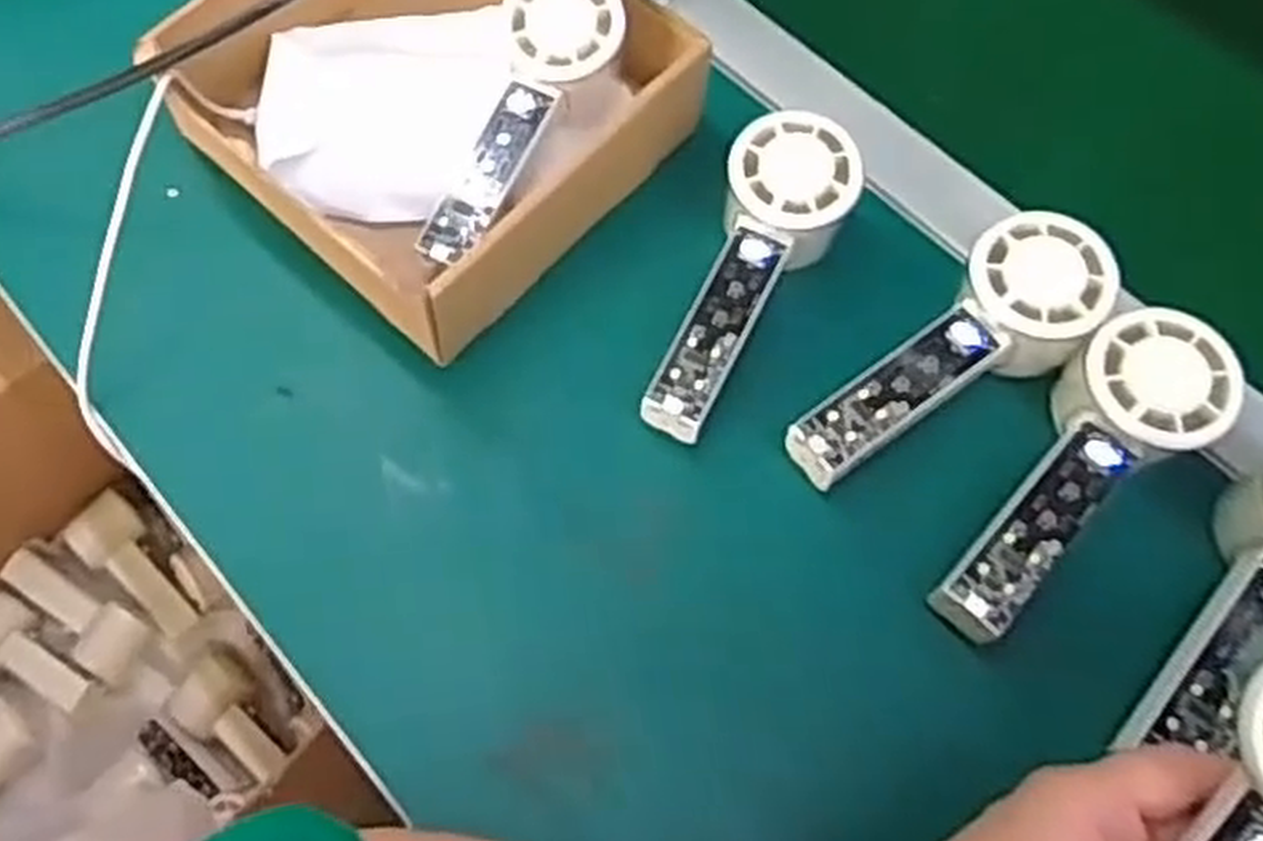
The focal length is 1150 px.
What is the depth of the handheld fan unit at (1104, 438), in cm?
47.1
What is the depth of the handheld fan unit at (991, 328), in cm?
49.4
